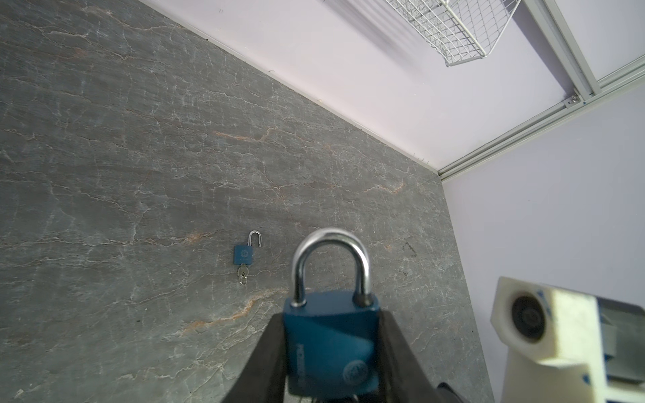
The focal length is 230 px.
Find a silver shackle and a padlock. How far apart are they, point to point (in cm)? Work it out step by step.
Silver shackle: at (328, 235), depth ≈ 9.0 cm
Padlock: at (332, 321), depth ≈ 8.2 cm
Difference in the image plane ≈ 2.8 cm
Depth difference = 9.0 − 8.2 = 0.8 cm
Distance = √(difference in the image plane² + depth difference²) = √(2.8² + 0.8²) = 2.9 cm
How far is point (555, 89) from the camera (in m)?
0.56
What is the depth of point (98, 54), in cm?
32.1
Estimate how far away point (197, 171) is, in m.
0.34
